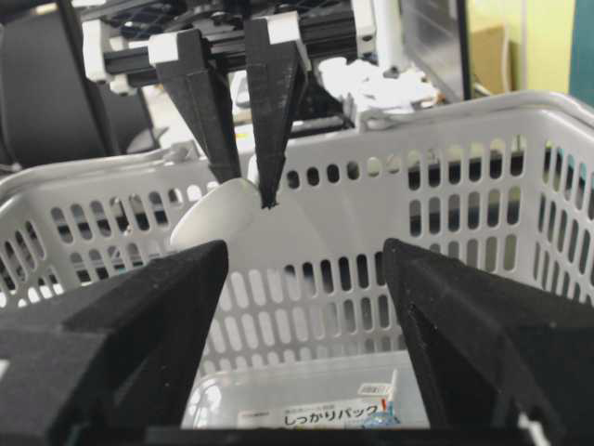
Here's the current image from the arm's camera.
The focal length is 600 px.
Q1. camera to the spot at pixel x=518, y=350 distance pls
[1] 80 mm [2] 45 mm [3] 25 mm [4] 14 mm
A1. 1

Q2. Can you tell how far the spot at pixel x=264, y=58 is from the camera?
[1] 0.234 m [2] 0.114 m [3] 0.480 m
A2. 1

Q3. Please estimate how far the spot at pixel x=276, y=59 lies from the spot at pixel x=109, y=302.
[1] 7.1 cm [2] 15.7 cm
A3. 2

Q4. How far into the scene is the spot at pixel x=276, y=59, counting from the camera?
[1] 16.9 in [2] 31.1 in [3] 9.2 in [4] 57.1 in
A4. 3

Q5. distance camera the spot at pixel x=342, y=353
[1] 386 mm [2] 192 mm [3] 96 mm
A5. 1

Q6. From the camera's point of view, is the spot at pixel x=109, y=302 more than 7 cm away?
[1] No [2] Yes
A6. 2

